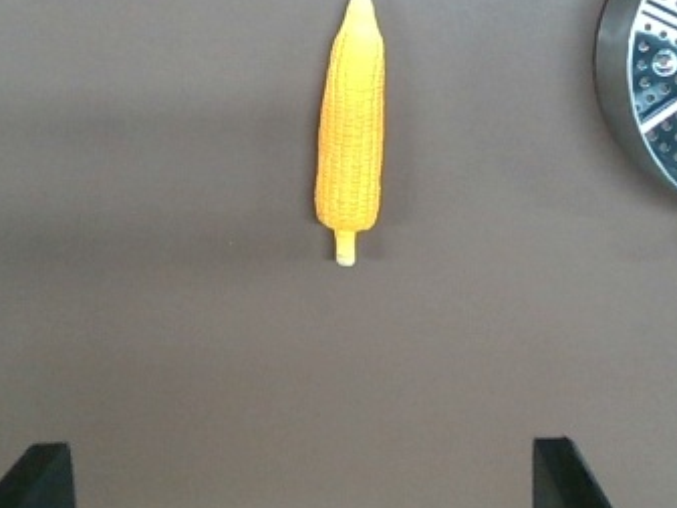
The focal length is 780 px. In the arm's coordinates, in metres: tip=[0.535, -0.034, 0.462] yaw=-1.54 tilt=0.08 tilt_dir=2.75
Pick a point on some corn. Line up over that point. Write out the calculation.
Corn: at (353, 158)
Where the gripper would land: (355, 142)
Gap right in the picture ≈ -0.001 m
Gap up in the picture ≈ -0.012 m
Picture right, in the arm's axes = (cos(yaw), sin(yaw)) = (cos(-1.54), sin(-1.54)) = (0.031, -1.000)
Picture up, in the arm's axes = (-sin(yaw), cos(yaw)) = (1.000, 0.031)
Move = gap right × picture right + gap up × picture up = -0.001 × (0.031, -1.000) + (-0.012) × (1.000, 0.031) = (-0.012, 0.001) m
Goal = tip + move = (0.535, -0.034) + (-0.012, 0.001) = (0.523, -0.033) m
Length of the move = √((-0.012)² + 0.001²) = 0.012 m
Lined up to begin with (within 0.02 m)? 0.012 < 0.02, so yes
